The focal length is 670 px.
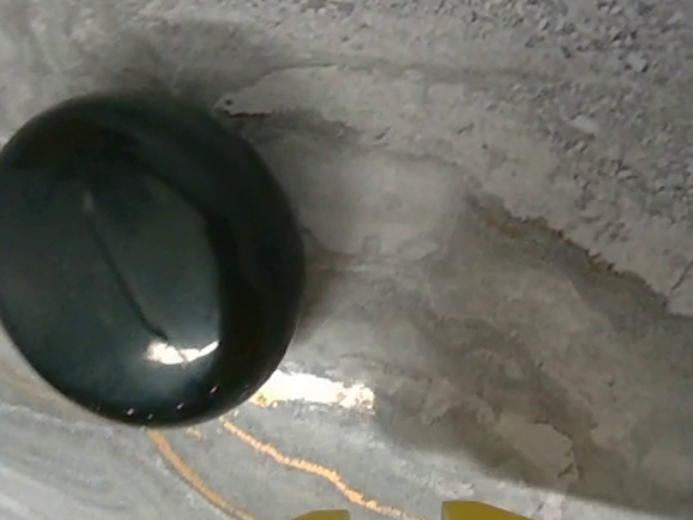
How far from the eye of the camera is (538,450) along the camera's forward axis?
0.322 ft

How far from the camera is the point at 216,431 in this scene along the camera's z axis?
0.119 meters

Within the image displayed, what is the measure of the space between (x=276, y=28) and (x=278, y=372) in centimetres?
5.3

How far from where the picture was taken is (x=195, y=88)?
10.1 centimetres

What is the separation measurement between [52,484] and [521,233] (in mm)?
108

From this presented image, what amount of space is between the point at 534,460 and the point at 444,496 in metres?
0.017

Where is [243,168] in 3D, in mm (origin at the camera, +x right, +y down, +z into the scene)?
(-14, -12, 91)

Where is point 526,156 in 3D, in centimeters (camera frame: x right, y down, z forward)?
(2.4, -1.4, 8.7)

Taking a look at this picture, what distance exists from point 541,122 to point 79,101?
0.062m

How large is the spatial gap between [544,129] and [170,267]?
5.2 cm

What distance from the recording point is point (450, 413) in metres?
0.101

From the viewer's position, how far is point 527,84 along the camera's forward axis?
84mm

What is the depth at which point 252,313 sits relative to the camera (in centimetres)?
9.0

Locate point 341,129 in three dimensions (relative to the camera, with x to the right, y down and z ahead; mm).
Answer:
(-1, -18, 95)

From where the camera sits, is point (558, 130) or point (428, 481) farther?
point (428, 481)

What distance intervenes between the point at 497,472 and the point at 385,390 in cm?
2.1

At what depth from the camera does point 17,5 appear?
108mm

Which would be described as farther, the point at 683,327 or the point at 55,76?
the point at 55,76

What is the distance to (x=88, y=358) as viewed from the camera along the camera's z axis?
3.85 inches

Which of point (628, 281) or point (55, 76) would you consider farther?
point (55, 76)

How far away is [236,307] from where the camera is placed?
8.9cm
